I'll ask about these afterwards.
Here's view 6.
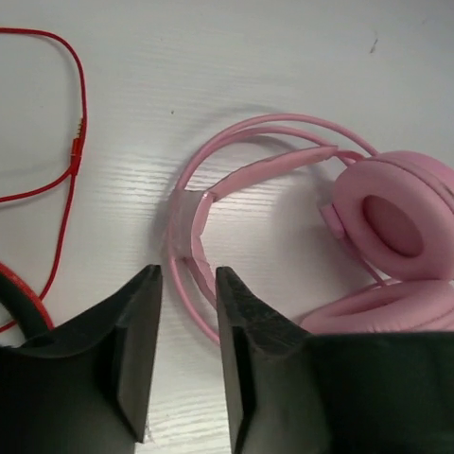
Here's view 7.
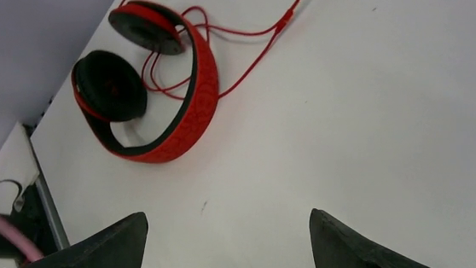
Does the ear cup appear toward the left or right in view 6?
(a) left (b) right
(b) right

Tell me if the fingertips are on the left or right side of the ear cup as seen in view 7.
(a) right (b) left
(a) right

